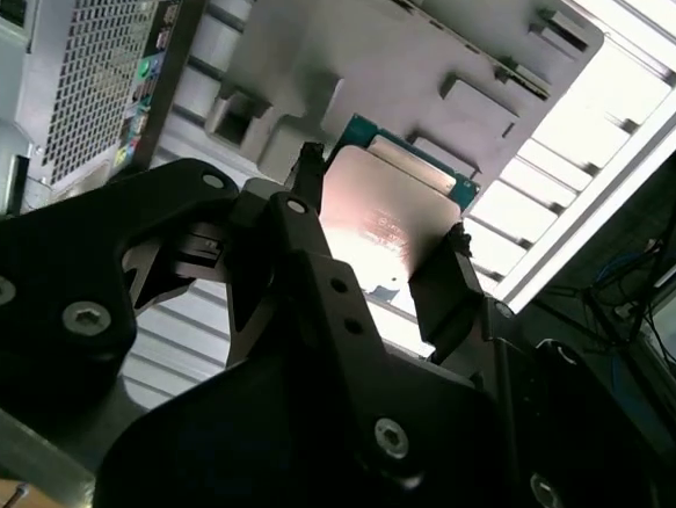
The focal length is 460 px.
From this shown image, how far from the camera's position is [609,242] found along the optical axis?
50.82 inches

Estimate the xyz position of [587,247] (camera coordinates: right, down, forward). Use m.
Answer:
(0.714, -0.018, 1.304)

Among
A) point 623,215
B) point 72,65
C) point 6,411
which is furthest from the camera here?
point 623,215

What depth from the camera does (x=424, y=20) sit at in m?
0.30

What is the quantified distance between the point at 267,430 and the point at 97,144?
0.906 feet

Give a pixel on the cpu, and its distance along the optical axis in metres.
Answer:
(393, 223), 0.144 metres

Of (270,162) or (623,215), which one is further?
(623,215)

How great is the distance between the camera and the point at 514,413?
0.259 ft

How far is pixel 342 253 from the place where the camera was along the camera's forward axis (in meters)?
0.15

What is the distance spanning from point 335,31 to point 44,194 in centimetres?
20.8

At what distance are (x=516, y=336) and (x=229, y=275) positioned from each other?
0.231ft

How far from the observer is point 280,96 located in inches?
13.34

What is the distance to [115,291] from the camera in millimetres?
70

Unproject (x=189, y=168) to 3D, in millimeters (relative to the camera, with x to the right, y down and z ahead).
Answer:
(-34, -20, 107)

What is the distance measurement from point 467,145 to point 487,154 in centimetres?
1.7

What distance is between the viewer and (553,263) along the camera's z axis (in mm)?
405

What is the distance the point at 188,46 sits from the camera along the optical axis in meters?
0.32

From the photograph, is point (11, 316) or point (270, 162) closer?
point (11, 316)
